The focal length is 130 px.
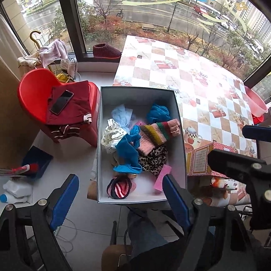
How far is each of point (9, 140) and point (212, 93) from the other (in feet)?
3.82

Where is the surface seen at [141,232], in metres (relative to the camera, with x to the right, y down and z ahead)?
(0.035, 0.366, 0.386)

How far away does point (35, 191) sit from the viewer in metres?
0.72

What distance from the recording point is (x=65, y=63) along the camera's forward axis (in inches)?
32.67

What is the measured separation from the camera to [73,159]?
84.8cm

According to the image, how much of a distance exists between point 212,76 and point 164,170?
56.1 cm

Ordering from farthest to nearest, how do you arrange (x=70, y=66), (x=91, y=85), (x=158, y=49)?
(x=70, y=66), (x=91, y=85), (x=158, y=49)

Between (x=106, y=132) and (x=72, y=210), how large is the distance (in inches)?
31.60

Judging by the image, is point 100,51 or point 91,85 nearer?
point 91,85

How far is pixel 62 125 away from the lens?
59.2cm

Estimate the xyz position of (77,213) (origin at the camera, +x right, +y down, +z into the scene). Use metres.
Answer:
(-0.406, 0.573, 0.736)

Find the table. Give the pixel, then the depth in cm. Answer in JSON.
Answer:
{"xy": [196, 83], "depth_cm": 49.5}

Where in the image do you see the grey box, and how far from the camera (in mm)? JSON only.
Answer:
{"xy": [179, 133], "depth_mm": 306}

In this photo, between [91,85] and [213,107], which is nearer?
[213,107]

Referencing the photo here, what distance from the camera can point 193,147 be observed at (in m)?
0.41

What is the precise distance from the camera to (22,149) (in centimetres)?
66.3

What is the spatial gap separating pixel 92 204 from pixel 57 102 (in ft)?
2.37

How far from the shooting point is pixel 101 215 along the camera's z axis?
76.1cm

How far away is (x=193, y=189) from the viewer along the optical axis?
36.1cm
